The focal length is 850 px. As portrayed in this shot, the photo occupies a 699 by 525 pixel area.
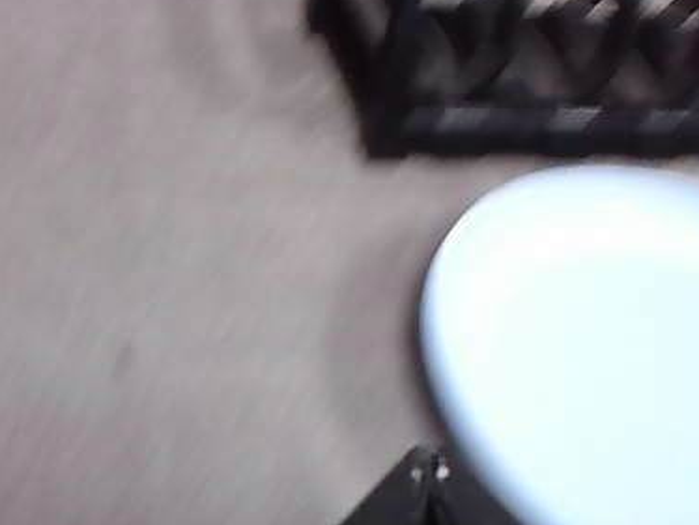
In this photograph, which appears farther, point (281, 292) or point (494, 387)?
point (281, 292)

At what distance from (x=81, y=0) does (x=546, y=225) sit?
0.778ft

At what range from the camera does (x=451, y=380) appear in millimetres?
252

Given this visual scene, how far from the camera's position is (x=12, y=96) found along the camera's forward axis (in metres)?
0.34

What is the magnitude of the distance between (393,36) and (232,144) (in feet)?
0.25

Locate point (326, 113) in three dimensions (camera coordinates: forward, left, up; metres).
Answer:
(0.374, 0.010, 0.065)

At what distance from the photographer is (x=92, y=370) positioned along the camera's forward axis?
0.25 metres

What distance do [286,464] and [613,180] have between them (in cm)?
17.7

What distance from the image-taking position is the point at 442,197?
345mm

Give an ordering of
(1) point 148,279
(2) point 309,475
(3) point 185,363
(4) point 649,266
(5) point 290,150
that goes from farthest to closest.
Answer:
(5) point 290,150, (4) point 649,266, (1) point 148,279, (3) point 185,363, (2) point 309,475

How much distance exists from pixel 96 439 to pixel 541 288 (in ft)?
0.52

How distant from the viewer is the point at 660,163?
0.40m

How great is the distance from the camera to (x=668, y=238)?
32.8 cm

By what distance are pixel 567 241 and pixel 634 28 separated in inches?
4.36

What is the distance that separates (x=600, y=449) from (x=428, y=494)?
16.1cm

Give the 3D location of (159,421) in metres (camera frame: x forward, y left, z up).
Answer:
(0.236, 0.052, -0.044)

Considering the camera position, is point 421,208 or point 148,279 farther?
point 421,208

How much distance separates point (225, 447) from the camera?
234 mm

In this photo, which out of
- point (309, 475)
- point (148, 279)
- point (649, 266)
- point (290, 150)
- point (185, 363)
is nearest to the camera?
point (309, 475)

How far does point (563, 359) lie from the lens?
0.922 feet

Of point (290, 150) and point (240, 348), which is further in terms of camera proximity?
point (290, 150)

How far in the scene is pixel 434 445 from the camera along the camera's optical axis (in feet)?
0.81

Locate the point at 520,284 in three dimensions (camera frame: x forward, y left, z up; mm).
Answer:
(298, -61, -8)
